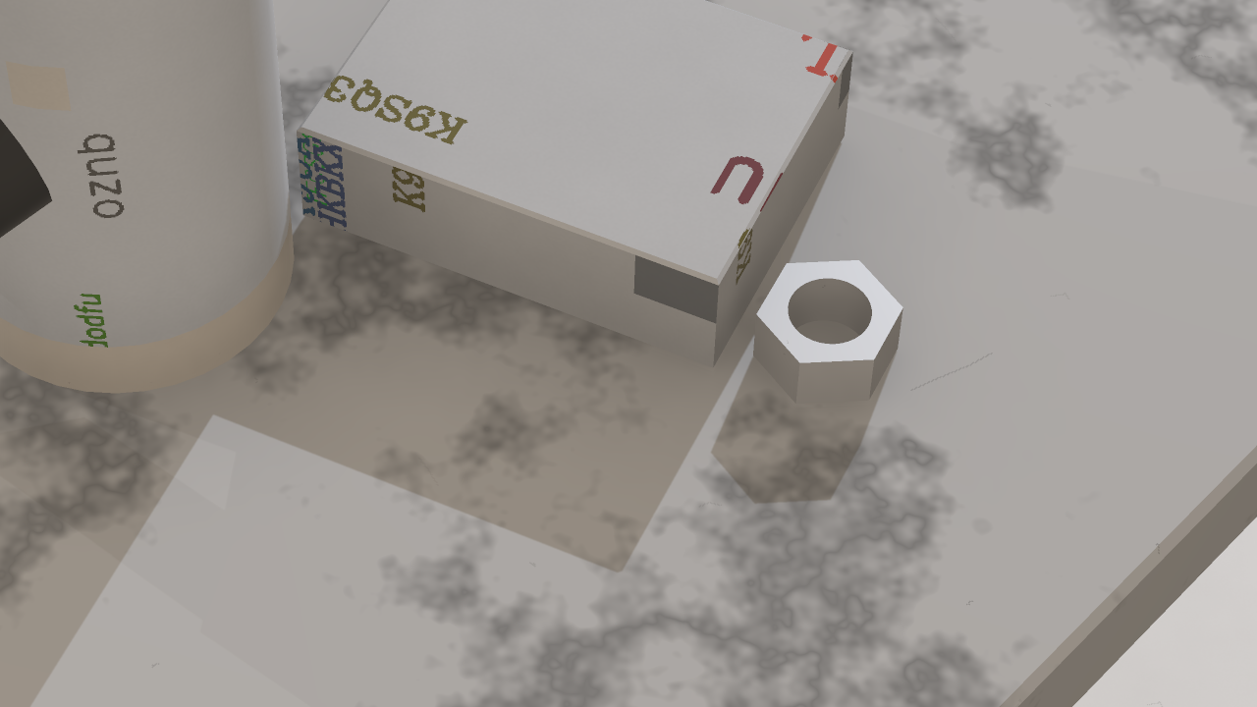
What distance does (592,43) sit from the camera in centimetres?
71.7

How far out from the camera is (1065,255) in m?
0.72

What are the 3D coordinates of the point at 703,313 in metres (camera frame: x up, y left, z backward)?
(0.008, -0.015, -0.687)

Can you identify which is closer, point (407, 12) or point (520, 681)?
point (520, 681)

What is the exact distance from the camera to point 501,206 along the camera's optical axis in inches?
27.18

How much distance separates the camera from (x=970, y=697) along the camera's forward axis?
0.65m

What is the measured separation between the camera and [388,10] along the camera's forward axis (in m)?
0.72

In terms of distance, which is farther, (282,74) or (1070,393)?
(282,74)

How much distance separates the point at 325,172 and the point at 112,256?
0.06 metres

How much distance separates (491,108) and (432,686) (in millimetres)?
125

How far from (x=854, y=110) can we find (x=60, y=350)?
180 mm

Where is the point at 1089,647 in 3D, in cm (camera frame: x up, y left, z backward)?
(-5.7, -8.9, -67.1)

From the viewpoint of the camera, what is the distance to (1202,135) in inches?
29.22

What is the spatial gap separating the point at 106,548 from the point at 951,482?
0.17 meters

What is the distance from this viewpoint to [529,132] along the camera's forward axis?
0.70 m

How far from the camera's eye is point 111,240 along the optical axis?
25.83 inches
